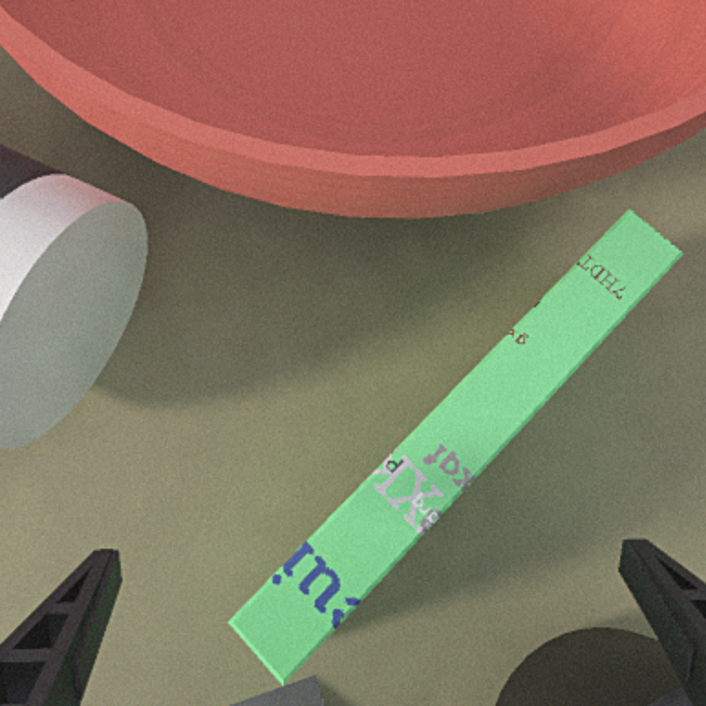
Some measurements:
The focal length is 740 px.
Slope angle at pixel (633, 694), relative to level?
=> about 90 deg
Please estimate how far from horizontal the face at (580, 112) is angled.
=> about 36 deg
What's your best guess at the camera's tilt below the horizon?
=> about 76 deg
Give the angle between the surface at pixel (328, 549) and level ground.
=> about 0 deg
